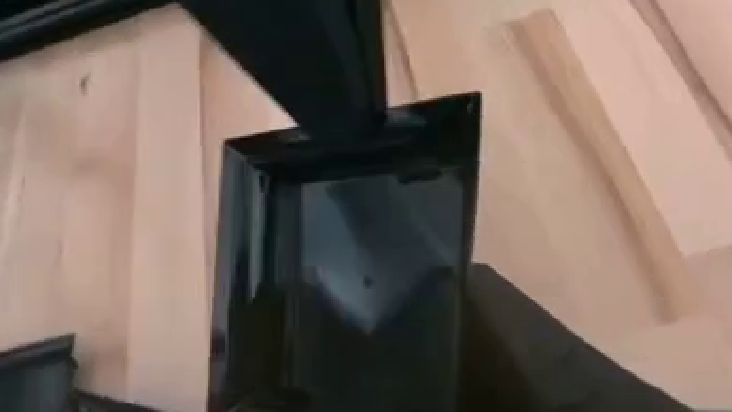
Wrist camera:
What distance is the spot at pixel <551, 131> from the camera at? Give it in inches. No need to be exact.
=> approximately 13 in
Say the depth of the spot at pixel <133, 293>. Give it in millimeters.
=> approximately 346 mm
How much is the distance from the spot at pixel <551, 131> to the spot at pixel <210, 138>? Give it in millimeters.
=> approximately 206 mm
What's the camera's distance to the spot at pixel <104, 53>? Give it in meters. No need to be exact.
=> approximately 0.46 m
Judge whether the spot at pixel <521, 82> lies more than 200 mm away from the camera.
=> yes
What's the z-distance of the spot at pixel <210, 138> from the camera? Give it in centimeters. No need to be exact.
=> approximately 39 cm
